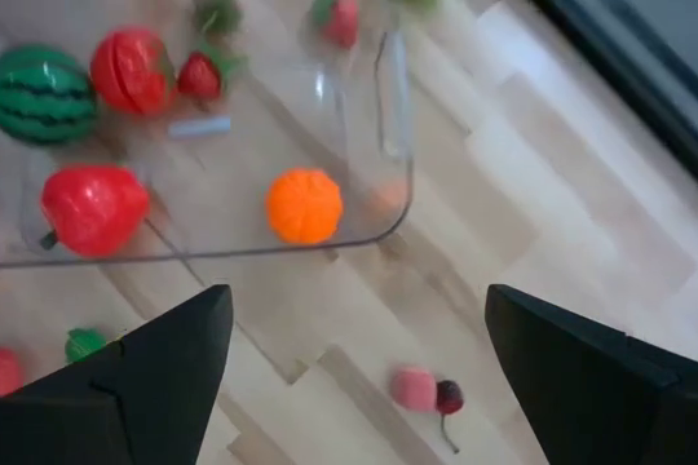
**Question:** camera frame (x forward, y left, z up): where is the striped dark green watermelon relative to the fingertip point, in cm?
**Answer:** (13.3, 18.0, 9.9)

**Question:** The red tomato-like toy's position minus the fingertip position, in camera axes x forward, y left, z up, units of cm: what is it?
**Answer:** (13.3, 14.8, 3.3)

